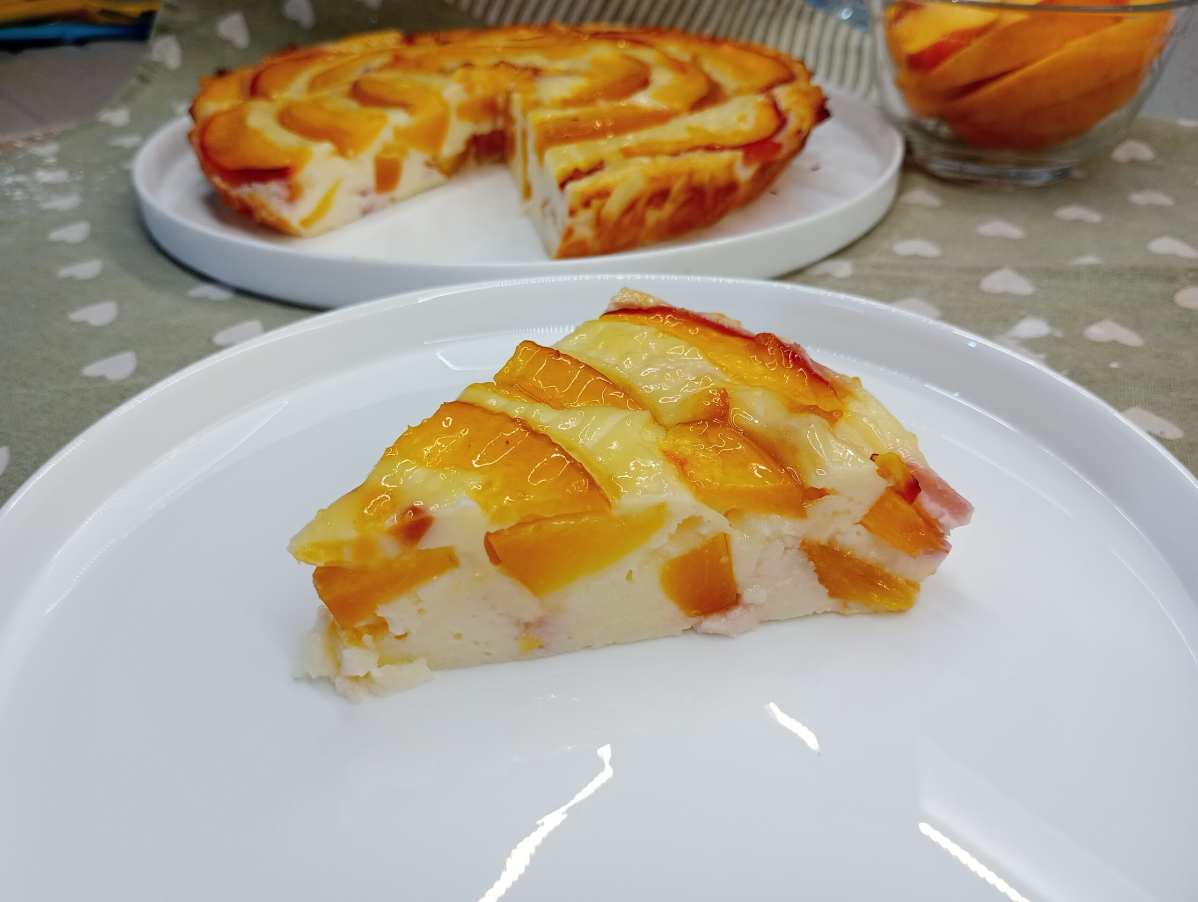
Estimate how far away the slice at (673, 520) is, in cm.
16.7
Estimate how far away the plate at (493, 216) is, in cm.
37.7
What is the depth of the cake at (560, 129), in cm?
36.5
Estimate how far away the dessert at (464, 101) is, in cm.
36.5
